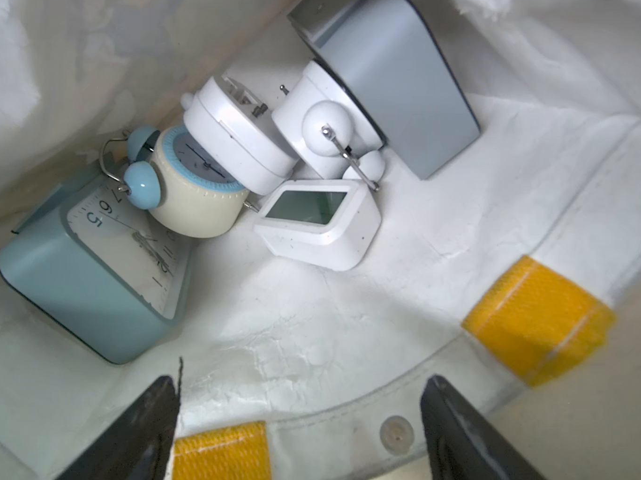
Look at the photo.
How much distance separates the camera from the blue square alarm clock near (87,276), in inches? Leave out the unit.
7
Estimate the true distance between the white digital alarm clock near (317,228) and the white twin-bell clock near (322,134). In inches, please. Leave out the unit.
2
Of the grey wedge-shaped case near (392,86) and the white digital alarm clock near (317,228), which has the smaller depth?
grey wedge-shaped case
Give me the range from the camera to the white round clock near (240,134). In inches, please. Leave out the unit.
9
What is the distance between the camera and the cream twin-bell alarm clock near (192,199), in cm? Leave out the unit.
24
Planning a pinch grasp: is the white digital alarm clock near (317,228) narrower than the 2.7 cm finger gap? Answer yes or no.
No
